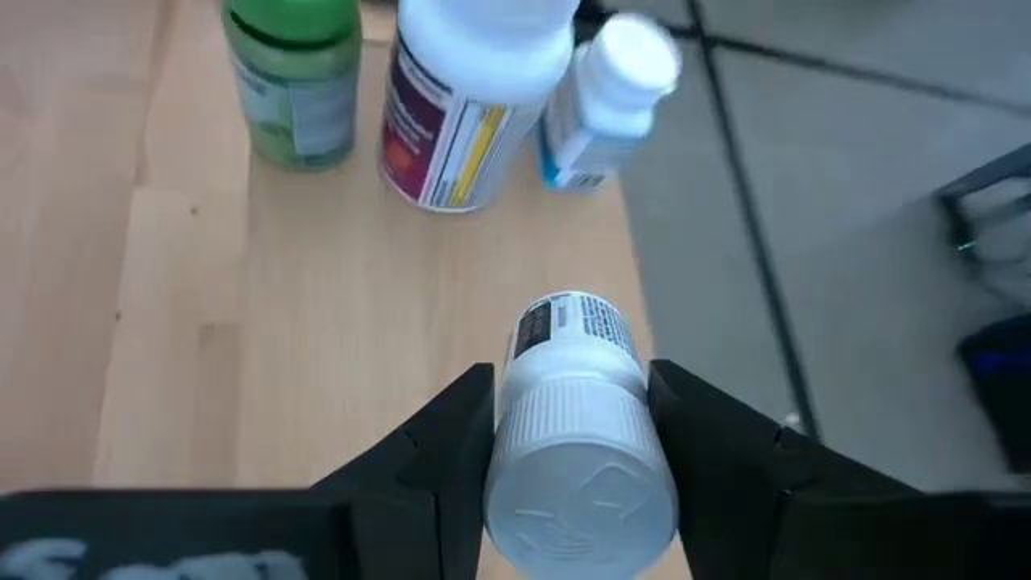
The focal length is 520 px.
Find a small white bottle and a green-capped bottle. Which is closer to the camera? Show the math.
Small white bottle: pixel (567, 410), depth ~ 8.6 cm
Green-capped bottle: pixel (297, 73), depth ~ 18.7 cm
Depths: 8.6 < 18.7
Closer: small white bottle
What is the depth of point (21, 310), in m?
0.310
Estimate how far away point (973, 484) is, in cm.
168.9
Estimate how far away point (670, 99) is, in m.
1.816
